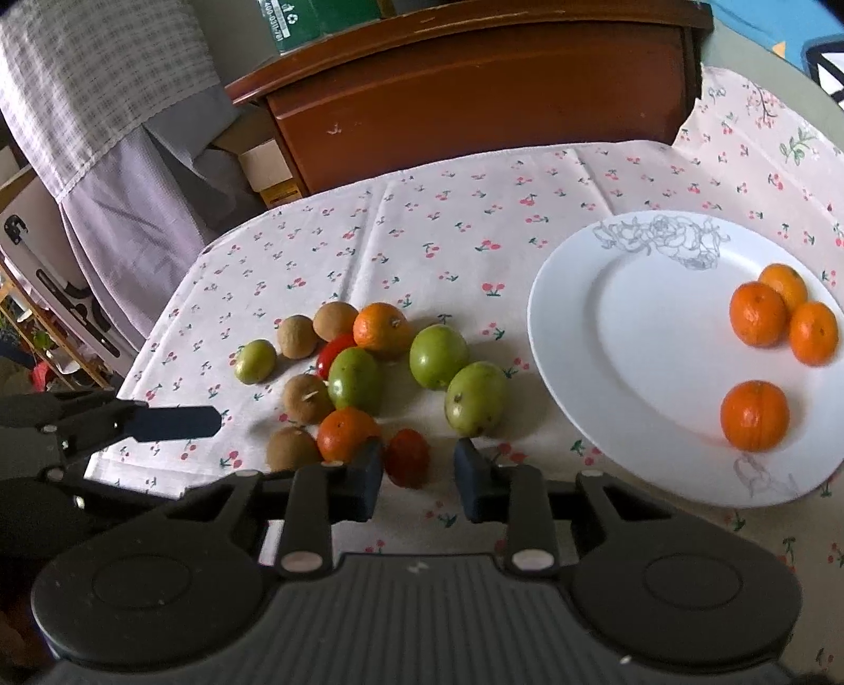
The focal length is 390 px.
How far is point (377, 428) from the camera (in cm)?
18.1
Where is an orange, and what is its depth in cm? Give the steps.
Position in the image: (346, 433)
Endpoints: (321, 453), (368, 414)
Apparent size = sqrt((368 - 321)^2 + (453 - 414)^2) = 61 px
Real size ≈ 2.9 cm
Distance from the camera = focal length * real size / apparent size = 390 * 2.9 / 61 = 18.5 cm
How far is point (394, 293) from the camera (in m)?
0.265
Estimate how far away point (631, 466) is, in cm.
13.1
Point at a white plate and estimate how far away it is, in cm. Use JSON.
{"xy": [623, 338], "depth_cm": 18.4}
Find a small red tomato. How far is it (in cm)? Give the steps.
Position in the image: (408, 456)
Endpoints: (407, 428), (407, 488)
Apparent size = 488 - 428 = 60 px
Real size ≈ 2.6 cm
Distance from the camera = focal length * real size / apparent size = 390 * 2.6 / 60 = 16.9 cm
